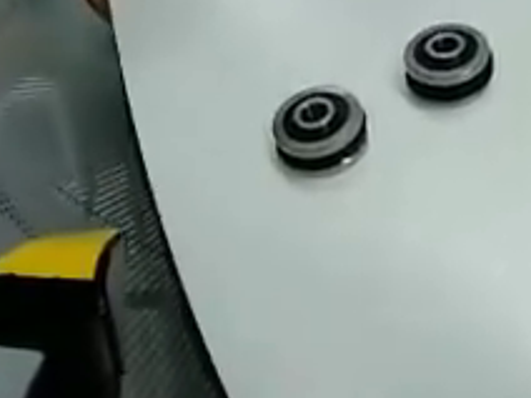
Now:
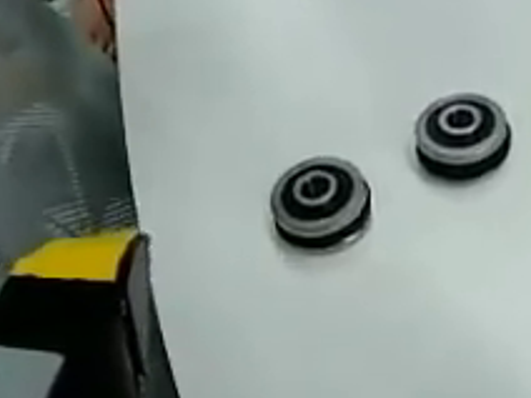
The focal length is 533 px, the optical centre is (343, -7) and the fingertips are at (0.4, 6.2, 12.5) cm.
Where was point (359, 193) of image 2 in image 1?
[354, 117]
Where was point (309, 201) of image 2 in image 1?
[308, 125]
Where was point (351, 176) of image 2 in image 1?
[347, 101]
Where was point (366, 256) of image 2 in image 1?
[364, 177]
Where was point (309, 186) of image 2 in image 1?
[307, 111]
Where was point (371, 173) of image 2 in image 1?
[365, 98]
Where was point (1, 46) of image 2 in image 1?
out of view
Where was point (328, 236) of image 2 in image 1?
[327, 157]
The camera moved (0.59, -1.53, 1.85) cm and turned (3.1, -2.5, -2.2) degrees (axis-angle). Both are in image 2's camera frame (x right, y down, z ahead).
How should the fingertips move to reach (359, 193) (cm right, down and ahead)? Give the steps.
Same point in image 1: (354, 117)
Lens distortion: too large to triangulate
Depth ≈ 20.9 cm
Right of the camera ≈ 0.7 cm
Down from the camera ≈ 8.3 cm
From the fingertips = (right, down, depth) − fingertips = (0.7, 8.3, 20.9) − (0.4, 6.2, 12.5) = (0.3, 2.1, 8.4) cm
Would the fingertips close on that exact spot? no
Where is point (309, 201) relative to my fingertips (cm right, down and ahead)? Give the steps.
Same point in image 1: (308, 125)
Lens distortion: too large to triangulate
Depth ≈ 20.7 cm
Right of the camera ≈ -1.4 cm
Down from the camera ≈ 8.5 cm
From the fingertips = (right, down, depth) − fingertips = (-1.4, 8.5, 20.7) − (0.4, 6.2, 12.5) = (-1.8, 2.3, 8.2) cm
Would the fingertips close on that exact spot? no
